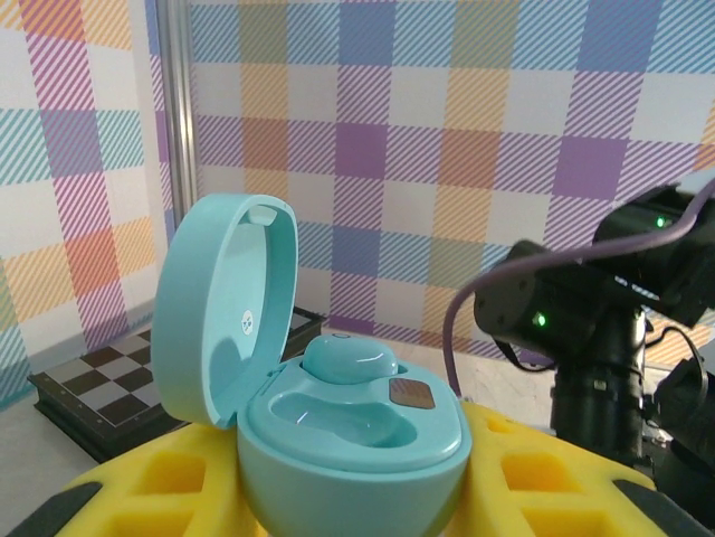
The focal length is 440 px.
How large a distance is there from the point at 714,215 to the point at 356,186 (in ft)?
1.774

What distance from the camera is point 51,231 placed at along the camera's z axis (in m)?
0.598

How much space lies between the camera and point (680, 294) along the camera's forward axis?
0.271 meters

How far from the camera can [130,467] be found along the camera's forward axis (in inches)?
2.71

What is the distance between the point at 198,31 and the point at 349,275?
0.499m

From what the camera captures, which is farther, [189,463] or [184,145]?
[184,145]

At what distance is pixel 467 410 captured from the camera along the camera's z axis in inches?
3.45

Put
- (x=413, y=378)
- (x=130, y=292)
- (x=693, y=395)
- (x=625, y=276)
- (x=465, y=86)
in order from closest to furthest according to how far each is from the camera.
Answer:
(x=413, y=378) < (x=625, y=276) < (x=693, y=395) < (x=465, y=86) < (x=130, y=292)

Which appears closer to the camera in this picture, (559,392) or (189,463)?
(189,463)

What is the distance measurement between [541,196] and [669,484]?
1.355ft

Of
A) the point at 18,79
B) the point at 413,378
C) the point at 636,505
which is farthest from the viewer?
the point at 18,79

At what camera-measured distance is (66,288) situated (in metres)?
0.632

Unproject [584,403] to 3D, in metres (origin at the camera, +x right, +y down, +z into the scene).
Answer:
(0.155, 0.089, 0.289)

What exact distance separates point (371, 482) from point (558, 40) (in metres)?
0.708

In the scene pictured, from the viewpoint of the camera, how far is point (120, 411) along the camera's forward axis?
18.57 inches

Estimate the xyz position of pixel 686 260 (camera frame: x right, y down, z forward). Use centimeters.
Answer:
(20.8, -0.6, 27.0)

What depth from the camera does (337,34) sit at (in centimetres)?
68.8

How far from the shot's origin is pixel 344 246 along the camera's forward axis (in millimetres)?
797

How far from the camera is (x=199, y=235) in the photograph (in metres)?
0.076

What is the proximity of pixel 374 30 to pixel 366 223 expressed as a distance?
30.3 centimetres

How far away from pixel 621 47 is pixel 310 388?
0.708 metres

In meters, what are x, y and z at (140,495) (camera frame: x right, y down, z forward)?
(-0.031, 0.033, 0.065)

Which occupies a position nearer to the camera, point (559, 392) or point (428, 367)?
point (559, 392)
